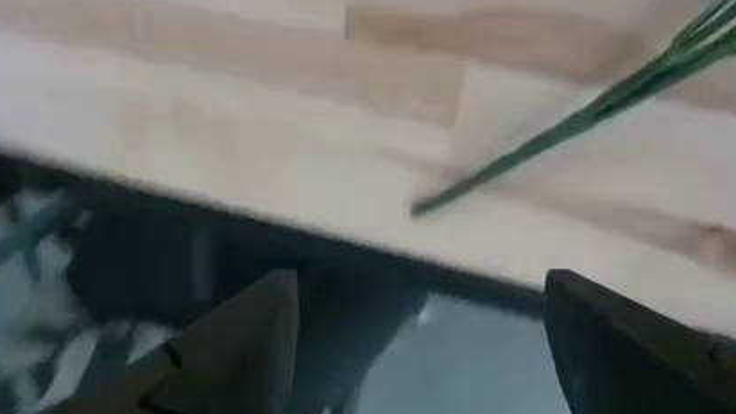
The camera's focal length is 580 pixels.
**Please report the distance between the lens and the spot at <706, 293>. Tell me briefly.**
The spot at <706, 293> is at a depth of 23.2 centimetres.

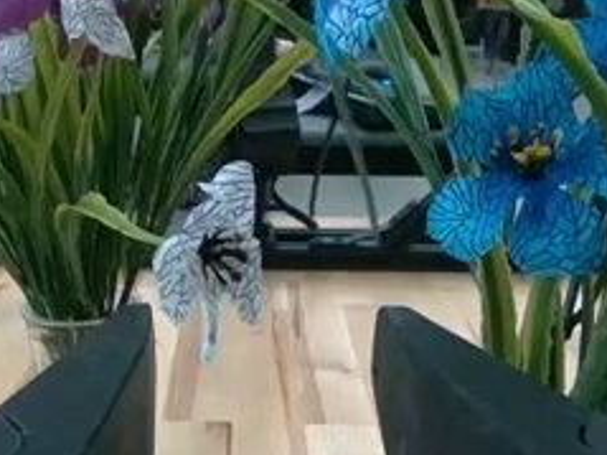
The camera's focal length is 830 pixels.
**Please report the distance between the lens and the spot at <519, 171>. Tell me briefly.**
The spot at <519, 171> is at a depth of 14.8 centimetres.

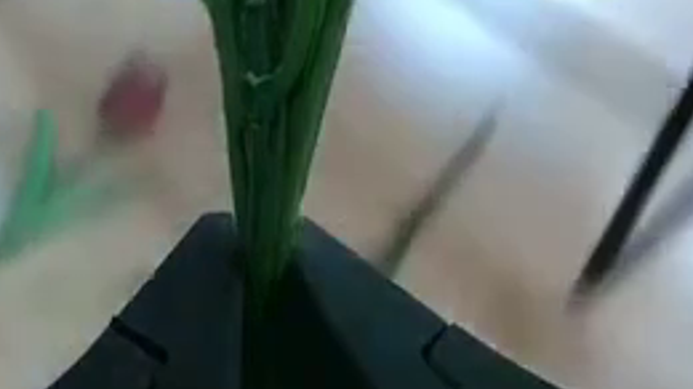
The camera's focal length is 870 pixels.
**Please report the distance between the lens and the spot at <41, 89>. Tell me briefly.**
The spot at <41, 89> is at a depth of 55.0 centimetres.

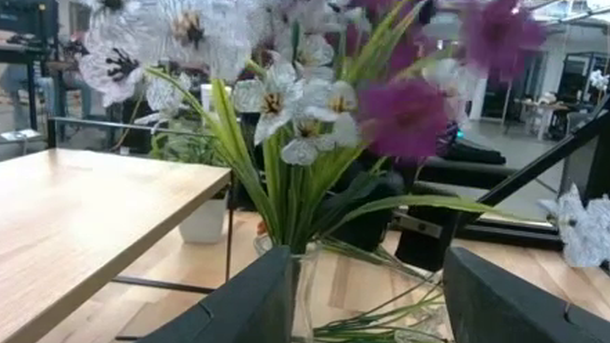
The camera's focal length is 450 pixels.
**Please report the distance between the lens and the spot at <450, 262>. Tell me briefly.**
The spot at <450, 262> is at a depth of 9.9 centimetres.

